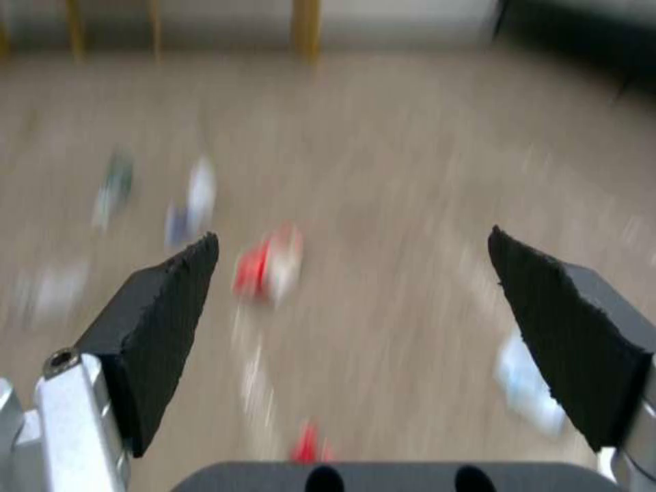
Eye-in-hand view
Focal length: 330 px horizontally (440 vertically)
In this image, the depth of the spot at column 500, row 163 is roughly 113 cm.
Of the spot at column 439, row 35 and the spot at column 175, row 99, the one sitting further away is the spot at column 439, row 35.
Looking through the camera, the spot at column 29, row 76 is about 128 cm away.
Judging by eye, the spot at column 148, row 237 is 76 cm from the camera.
